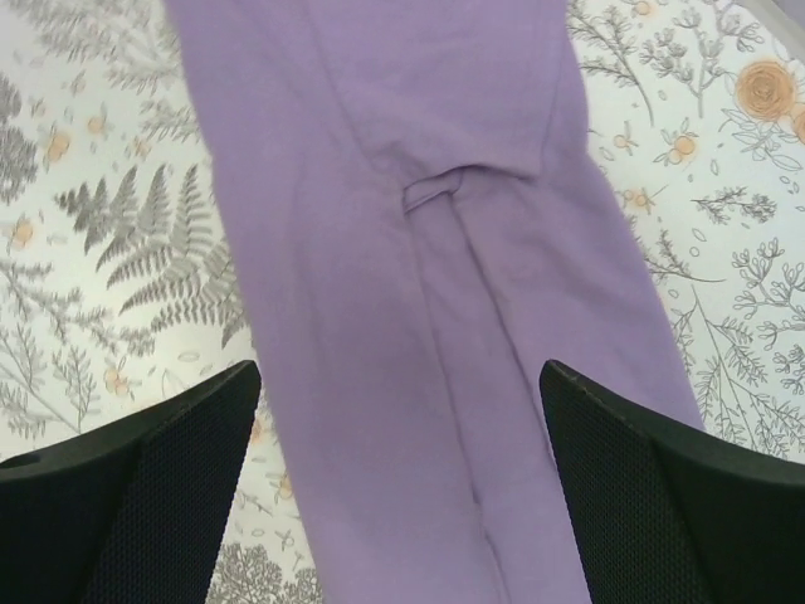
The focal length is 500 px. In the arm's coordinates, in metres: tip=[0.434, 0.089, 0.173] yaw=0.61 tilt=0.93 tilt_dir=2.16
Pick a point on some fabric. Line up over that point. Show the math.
Fabric: pixel (429, 233)
Spot straight below the gripper: (393, 352)
Offset right in the picture ≈ 0.023 m
Offset up in the picture ≈ 0.074 m
Picture right, in the arm's axes = (cos(yaw), sin(yaw)) = (cos(0.61), sin(0.61)) = (0.820, 0.573)
Picture up, in the arm's axes = (-sin(yaw), cos(yaw)) = (-0.573, 0.820)
Move = offset right · picture right + offset up · picture up = 0.023 · (0.820, 0.573) + 0.074 · (-0.573, 0.820) = (-0.024, 0.074) m
Goal = tip + move = (0.434, 0.089) + (-0.024, 0.074) = (0.410, 0.163) m
Length of the move = √((-0.024)² + 0.074²) = 0.078 m
Lined up before moving (within 0.02 m)? 0.078 ≥ 0.02, so no
